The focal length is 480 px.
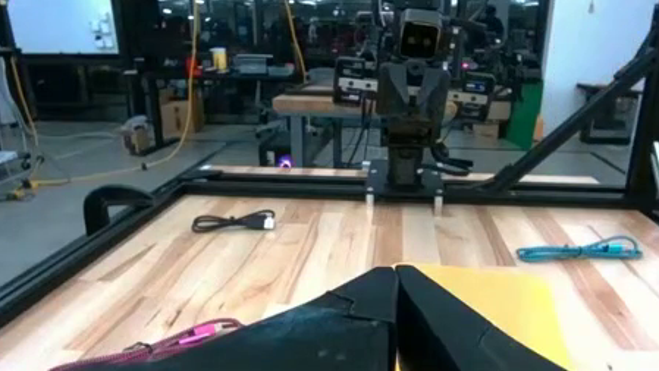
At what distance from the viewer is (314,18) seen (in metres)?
4.859

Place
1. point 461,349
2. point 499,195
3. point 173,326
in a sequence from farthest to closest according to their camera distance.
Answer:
point 499,195
point 173,326
point 461,349

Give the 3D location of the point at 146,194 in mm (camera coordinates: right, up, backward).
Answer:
(-265, -13, -698)

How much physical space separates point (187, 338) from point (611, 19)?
472.7 centimetres

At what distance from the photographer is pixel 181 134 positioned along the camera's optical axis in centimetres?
518.4

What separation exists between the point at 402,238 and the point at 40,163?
446.6 centimetres

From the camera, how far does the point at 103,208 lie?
695mm

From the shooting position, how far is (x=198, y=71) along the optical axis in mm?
4677

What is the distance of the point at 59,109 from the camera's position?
537.3cm

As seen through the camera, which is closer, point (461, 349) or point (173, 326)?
point (461, 349)

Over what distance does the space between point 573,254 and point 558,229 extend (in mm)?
90

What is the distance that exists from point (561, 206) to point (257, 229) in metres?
0.469

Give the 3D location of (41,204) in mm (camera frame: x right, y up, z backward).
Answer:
(-1984, -134, -3335)

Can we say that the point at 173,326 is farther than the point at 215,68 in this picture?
No

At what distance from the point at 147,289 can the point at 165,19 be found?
15.987 feet

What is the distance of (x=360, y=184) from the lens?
0.814 m

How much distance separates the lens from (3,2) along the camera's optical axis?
14.917 feet

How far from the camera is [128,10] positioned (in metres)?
4.761

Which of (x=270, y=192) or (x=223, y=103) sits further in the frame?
(x=223, y=103)

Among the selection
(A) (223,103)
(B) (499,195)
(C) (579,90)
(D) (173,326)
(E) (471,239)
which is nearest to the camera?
(D) (173,326)

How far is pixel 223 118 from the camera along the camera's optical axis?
547.9 cm

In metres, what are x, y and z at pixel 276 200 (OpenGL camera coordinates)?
(-0.085, -0.024, -0.777)

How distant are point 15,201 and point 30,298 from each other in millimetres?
3518
